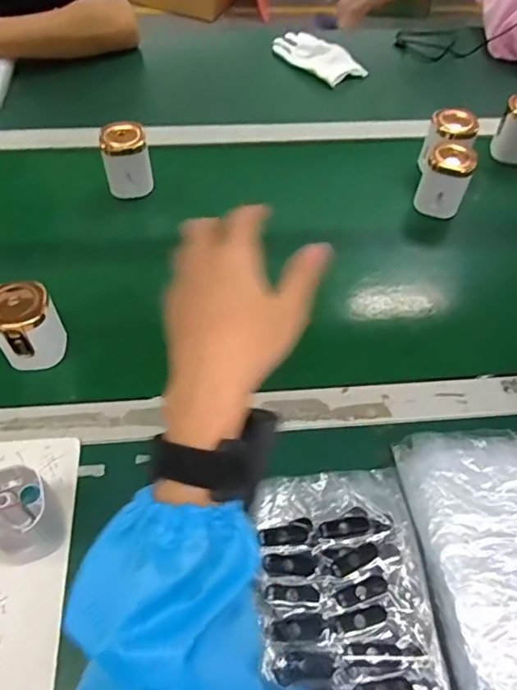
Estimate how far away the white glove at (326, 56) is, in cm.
90.0
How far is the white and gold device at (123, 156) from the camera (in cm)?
66.7
